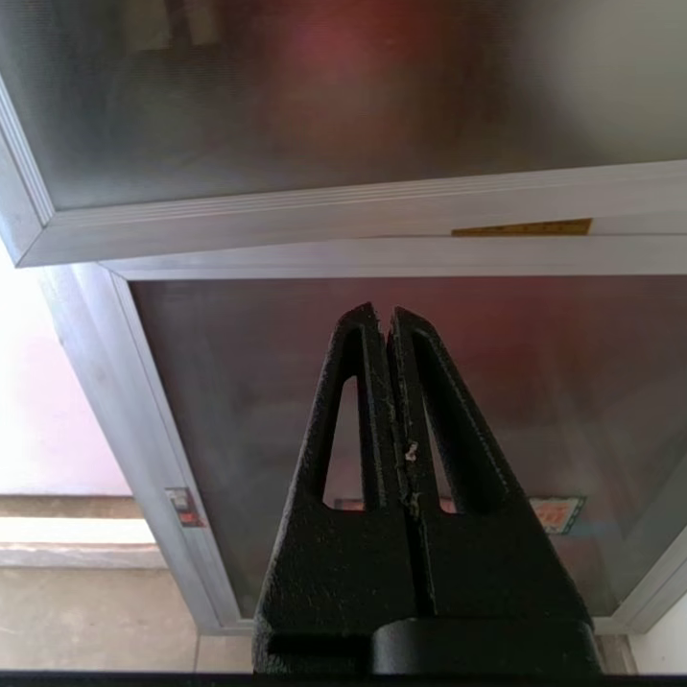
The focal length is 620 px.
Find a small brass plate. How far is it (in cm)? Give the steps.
Pixel: (522, 227)
Endpoints: (457, 236), (591, 226)
Size in the image = √((591 - 457)² + (236 - 226)²) = 134 px
Physical size ≈ 8.8 cm
Distance from the camera = focal length · physical size / size in the image = 620 · 8.8 / 134 = 40.7 cm
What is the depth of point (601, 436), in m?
0.581
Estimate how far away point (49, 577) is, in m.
1.188
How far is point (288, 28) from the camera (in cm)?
32.8
